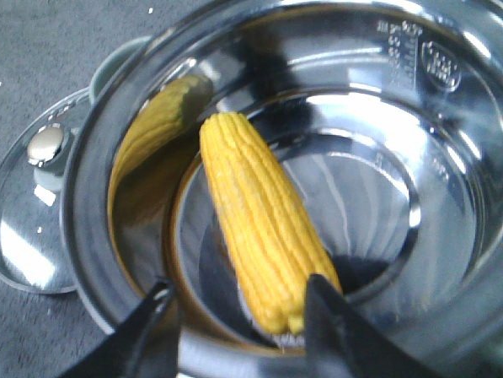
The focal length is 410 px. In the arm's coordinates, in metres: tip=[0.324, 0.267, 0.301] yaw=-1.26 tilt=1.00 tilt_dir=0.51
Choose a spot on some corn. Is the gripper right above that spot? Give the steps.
Corn: at (275, 249)
Spot straight below the gripper: (272, 343)
Gap right in the image ≈ 0.001 m
Gap up in the image ≈ 0.045 m
Image right, in the arm's axes = (cos(yaw), sin(yaw)) = (cos(-1.26), sin(-1.26)) = (0.306, -0.952)
Image up, in the arm's axes = (-sin(yaw), cos(yaw)) = (0.952, 0.306)
Move = gap right × image right + gap up × image up = 0.001 × (0.306, -0.952) + 0.045 × (0.952, 0.306) = (0.043, 0.013) m
Target = tip + move = (0.324, 0.267) + (0.043, 0.013) = (0.367, 0.280) m
Distance to move = √(0.043² + 0.013²) = 0.045 m
Lined up (within 0.02 m)? 0.045 ≥ 0.02, so no
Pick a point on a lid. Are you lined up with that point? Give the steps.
Lid: at (20, 218)
Spot straight below the gripper: (272, 343)
Gap right in the image ≈ -0.256 m
Gap up in the image ≈ 0.170 m
Image right, in the arm's axes = (cos(yaw), sin(yaw)) = (cos(-1.26), sin(-1.26)) = (0.306, -0.952)
Image up, in the arm's axes = (-sin(yaw), cos(yaw)) = (0.952, 0.306)
Move = gap right × image right + gap up × image up = -0.256 × (0.306, -0.952) + 0.170 × (0.952, 0.306) = (0.084, 0.296) m
Target = tip + move = (0.324, 0.267) + (0.084, 0.296) = (0.408, 0.563) m
Distance to move = √(0.084² + 0.296²) = 0.308 m
Lined up (within 0.02 m)? 0.308 ≥ 0.02, so no
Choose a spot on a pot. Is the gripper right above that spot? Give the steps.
Pot: at (372, 97)
Spot straight below the gripper: (272, 343)
Gap right in the image ≈ 0.065 m
Gap up in the image ≈ 0.158 m
Image right, in the arm's axes = (cos(yaw), sin(yaw)) = (cos(-1.26), sin(-1.26)) = (0.306, -0.952)
Image up, in the arm's axes = (-sin(yaw), cos(yaw)) = (0.952, 0.306)
Move = gap right × image right + gap up × image up = 0.065 × (0.306, -0.952) + 0.158 × (0.952, 0.306) = (0.170, -0.014) m
Target = tip + move = (0.324, 0.267) + (0.170, -0.014) = (0.494, 0.253) m
Distance to move = √(0.170² + (-0.014)²) = 0.171 m
Lined up (within 0.02 m)? 0.171 ≥ 0.02, so no
